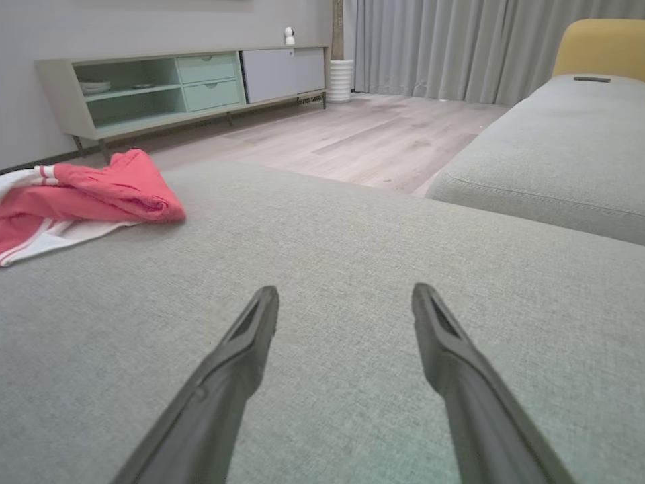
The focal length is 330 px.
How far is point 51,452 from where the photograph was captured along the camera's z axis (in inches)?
6.15

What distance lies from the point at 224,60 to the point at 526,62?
8.874 ft

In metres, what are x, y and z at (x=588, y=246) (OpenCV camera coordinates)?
(0.237, 0.003, 0.278)

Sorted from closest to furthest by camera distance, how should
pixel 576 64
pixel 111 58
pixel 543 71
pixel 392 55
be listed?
pixel 111 58, pixel 576 64, pixel 543 71, pixel 392 55

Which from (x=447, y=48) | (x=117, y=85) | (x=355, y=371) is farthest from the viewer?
(x=447, y=48)

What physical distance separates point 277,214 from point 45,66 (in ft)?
6.79

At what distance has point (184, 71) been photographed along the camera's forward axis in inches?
80.73

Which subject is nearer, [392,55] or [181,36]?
[181,36]

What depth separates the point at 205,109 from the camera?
222.5cm

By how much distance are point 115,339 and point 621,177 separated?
2.193ft

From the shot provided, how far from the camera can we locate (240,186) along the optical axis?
1.431 ft

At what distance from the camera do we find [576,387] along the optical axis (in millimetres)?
151

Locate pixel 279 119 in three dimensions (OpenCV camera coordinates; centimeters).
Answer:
(-35.0, -99.5, 280.4)

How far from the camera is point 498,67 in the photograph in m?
3.21

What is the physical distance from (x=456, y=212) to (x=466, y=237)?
76 mm

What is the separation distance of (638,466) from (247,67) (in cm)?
266.9

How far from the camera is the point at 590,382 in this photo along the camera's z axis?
152 mm

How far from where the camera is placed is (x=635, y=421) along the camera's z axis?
13.3 cm

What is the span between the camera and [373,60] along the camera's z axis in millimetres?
3901

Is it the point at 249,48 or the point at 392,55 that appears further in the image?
the point at 392,55

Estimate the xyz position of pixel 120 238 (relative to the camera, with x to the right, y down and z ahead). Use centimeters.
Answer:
(-19.1, -0.2, 32.3)

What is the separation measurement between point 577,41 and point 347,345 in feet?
9.56

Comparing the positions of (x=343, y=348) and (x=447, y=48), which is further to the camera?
(x=447, y=48)
